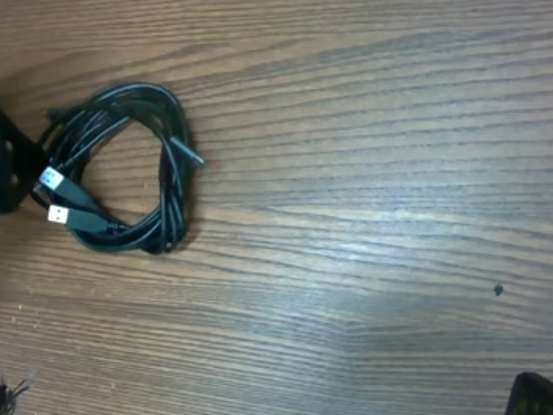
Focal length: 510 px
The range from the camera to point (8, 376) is 0.38 meters.
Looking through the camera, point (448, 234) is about 0.32 meters away.
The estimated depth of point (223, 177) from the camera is 0.36 meters.
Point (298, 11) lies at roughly 0.36 meters from the camera.
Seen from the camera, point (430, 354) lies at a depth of 0.32 meters.
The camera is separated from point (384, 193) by 0.33 meters.
